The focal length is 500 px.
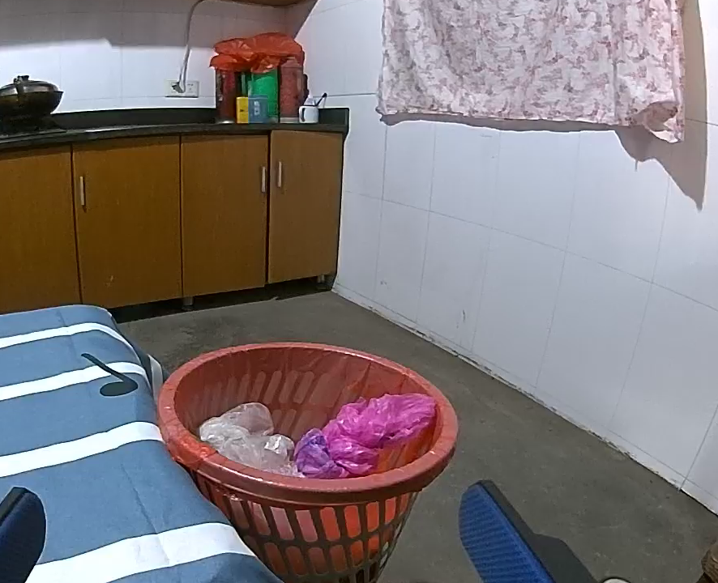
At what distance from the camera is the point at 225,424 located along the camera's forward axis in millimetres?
465

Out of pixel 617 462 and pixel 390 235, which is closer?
pixel 617 462

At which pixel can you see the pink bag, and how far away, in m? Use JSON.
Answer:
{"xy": [376, 423], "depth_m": 0.438}

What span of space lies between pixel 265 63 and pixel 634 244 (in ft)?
5.79

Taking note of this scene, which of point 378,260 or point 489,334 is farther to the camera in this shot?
point 378,260

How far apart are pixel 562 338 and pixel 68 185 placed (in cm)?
171.5

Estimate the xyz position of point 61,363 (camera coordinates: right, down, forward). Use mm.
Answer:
(-314, 73, 459)

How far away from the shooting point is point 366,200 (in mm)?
2120

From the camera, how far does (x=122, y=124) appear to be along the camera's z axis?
2.05 metres

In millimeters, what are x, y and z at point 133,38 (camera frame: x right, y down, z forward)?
(-983, -1230, 1965)

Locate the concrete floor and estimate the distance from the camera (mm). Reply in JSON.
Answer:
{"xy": [537, 452], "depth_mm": 1261}

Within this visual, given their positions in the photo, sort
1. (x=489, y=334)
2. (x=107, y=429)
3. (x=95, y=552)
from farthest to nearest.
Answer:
(x=489, y=334) → (x=107, y=429) → (x=95, y=552)

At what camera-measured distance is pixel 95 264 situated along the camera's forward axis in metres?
1.67

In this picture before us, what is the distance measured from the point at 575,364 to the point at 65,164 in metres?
1.80

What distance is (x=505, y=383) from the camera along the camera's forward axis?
1644 mm

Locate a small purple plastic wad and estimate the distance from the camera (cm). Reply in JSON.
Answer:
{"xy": [314, 449], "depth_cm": 42.5}

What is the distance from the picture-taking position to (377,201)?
205.9 cm

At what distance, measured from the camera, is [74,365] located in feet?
1.51

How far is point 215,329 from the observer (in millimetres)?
1838

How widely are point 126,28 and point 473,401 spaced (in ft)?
7.06
